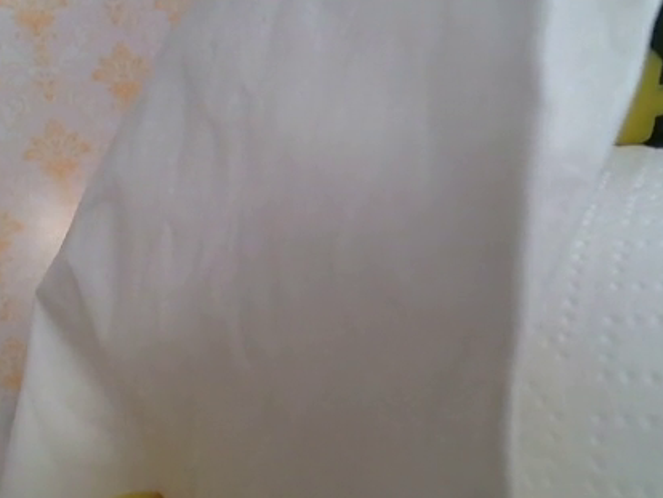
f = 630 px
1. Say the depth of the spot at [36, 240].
approx. 54.5cm
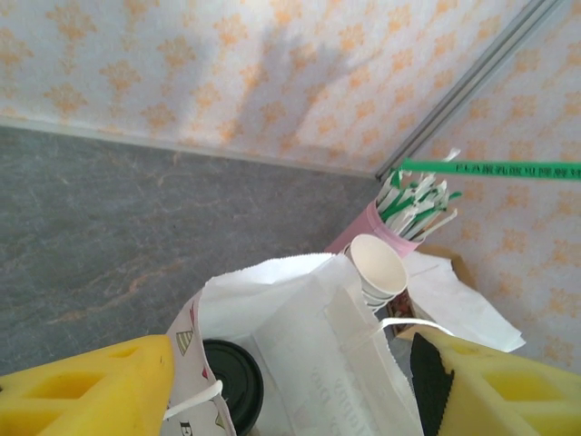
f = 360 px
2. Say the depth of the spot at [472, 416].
approx. 6.3cm
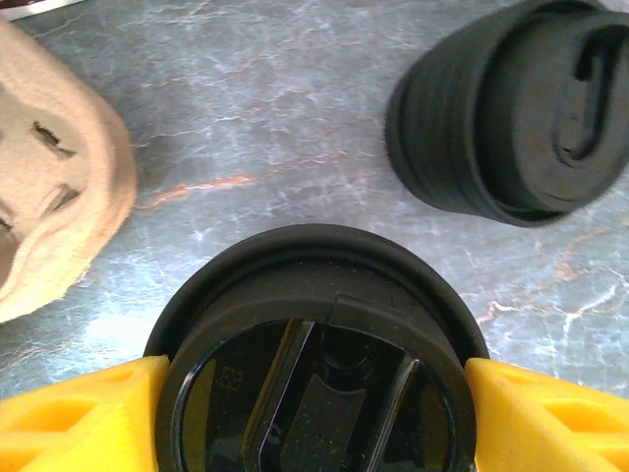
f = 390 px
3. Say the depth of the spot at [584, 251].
approx. 22.0cm
